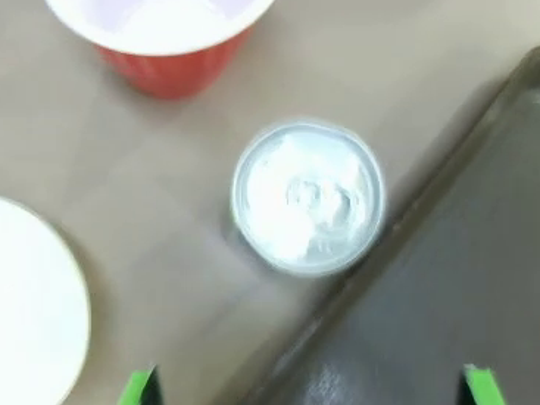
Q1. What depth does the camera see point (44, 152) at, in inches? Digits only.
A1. 10.9

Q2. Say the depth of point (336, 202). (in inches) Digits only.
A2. 6.9

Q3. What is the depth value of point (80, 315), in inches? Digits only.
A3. 10.4

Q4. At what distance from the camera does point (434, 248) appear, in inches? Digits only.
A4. 11.6

